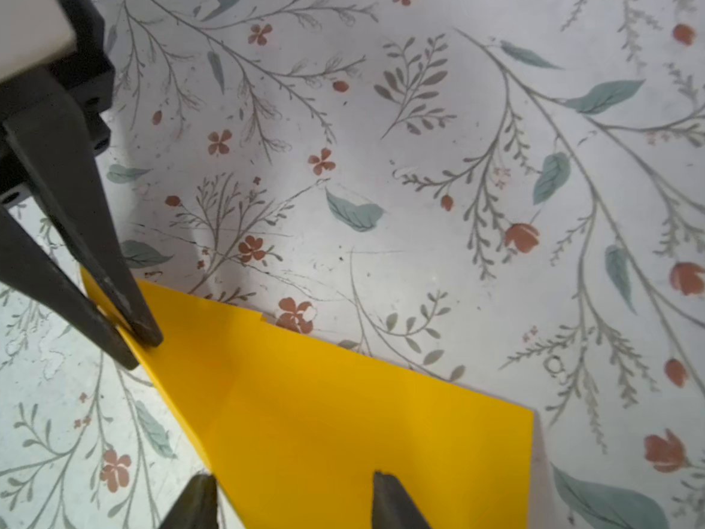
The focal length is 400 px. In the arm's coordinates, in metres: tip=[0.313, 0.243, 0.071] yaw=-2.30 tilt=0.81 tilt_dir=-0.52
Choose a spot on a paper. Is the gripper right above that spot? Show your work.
Paper: at (345, 435)
Where the gripper would land: (320, 471)
Error right in the image ≈ 0.008 m
Error up in the image ≈ 0.010 m
Image right, in the arm's axes = (cos(yaw), sin(yaw)) = (cos(-2.30), sin(-2.30)) = (-0.666, -0.746)
Image up, in the arm's axes = (-sin(yaw), cos(yaw)) = (0.746, -0.666)
Move = error right * image right + error up * image up = 0.008 * (-0.666, -0.746) + 0.010 * (0.746, -0.666) = (0.002, -0.013) m
Goal = tip + move = (0.313, 0.243) + (0.002, -0.013) = (0.315, 0.230) m
Distance to move = sqrt(0.002^2 + (-0.013)^2) = 0.013 m
Lined up (within 0.02 m)? 0.013 < 0.02, so yes
